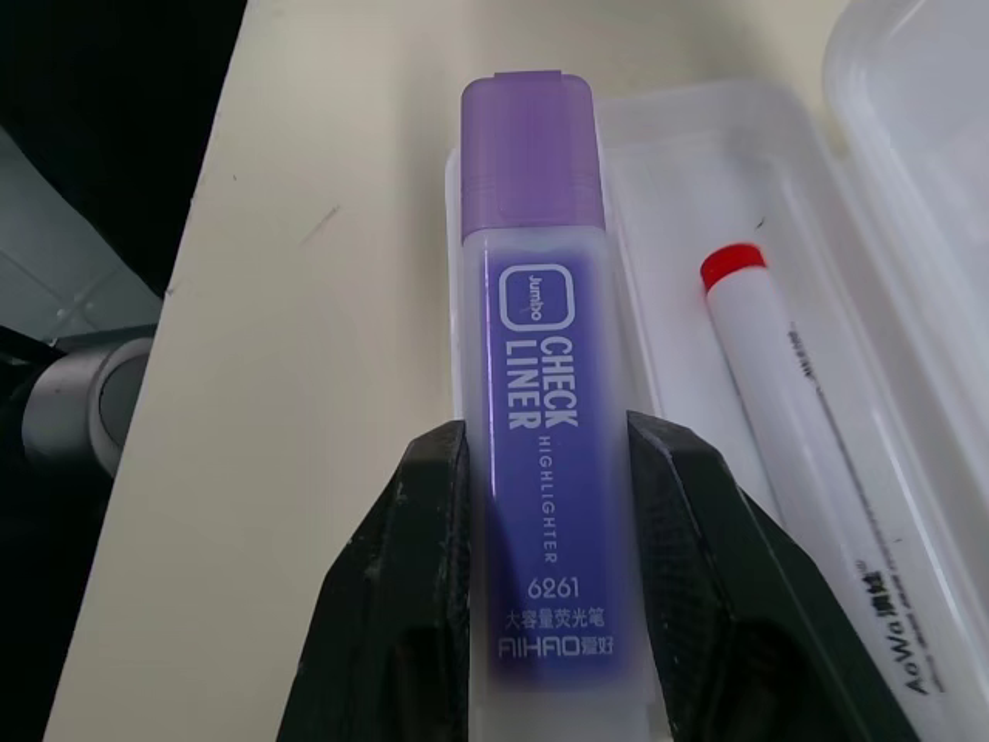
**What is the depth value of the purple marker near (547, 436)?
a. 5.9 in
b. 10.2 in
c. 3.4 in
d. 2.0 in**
c.

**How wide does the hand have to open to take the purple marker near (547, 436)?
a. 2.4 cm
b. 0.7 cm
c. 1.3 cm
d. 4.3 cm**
a.

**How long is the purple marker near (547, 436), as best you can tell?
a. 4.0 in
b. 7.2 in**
a.

